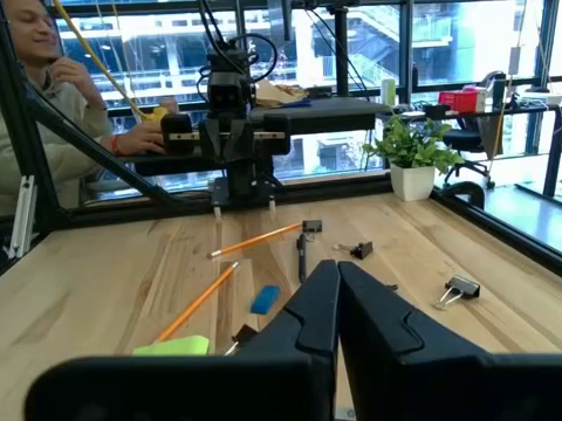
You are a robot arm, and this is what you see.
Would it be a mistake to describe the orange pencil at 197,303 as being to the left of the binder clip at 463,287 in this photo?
no
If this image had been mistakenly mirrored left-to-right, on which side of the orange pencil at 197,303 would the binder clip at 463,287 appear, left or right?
left
